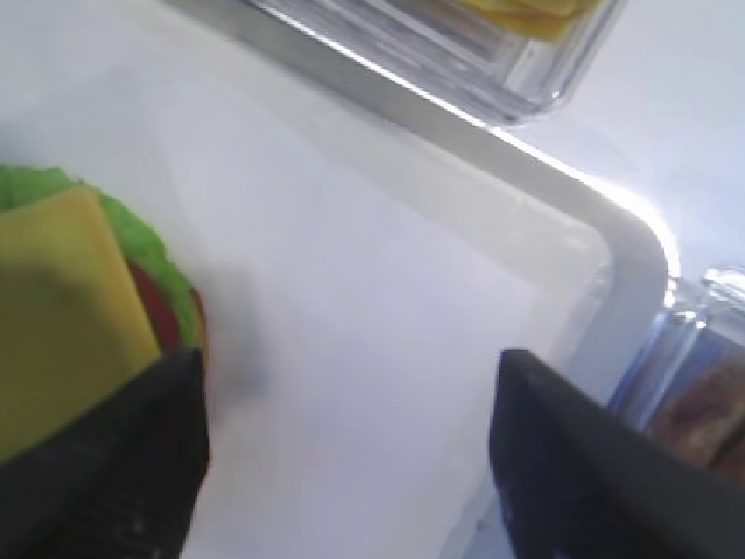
How far are you from the yellow cheese at pixel (x=24, y=321)? Measure from the fingertips. (in cm) -> Around 12.5 cm to the yellow cheese at pixel (x=24, y=321).
